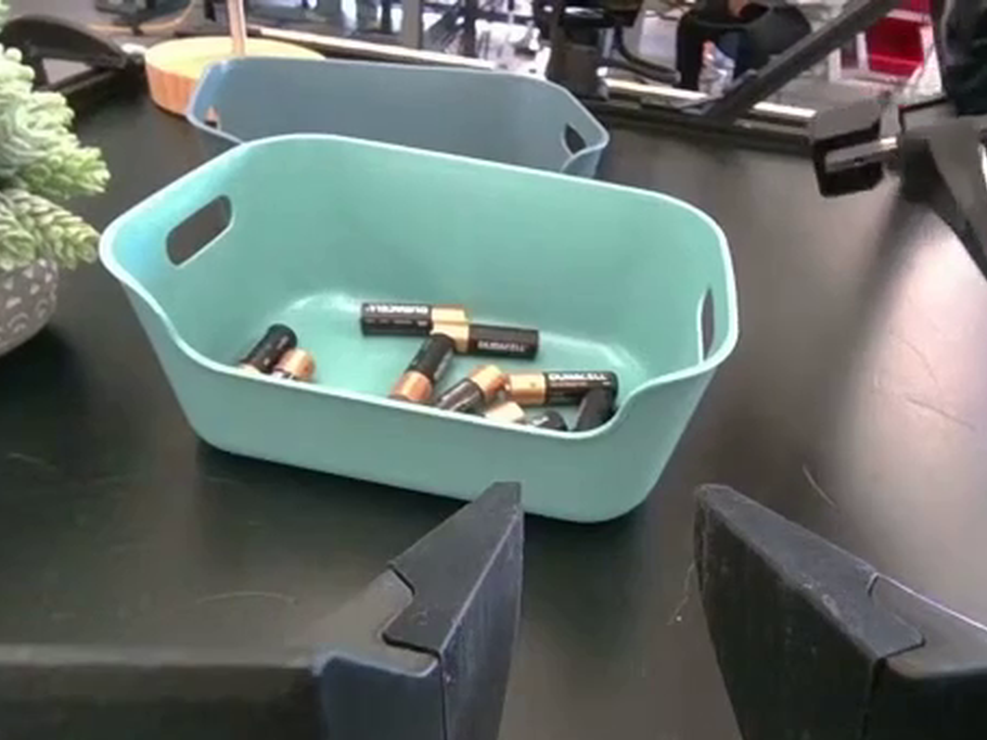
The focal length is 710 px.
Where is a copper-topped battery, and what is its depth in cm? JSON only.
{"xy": [539, 389], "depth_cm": 32.1}
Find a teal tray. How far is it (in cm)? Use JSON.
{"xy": [569, 257], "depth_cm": 33.0}
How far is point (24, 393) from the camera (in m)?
0.317
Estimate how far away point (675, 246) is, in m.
0.302
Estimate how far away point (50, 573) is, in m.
0.249
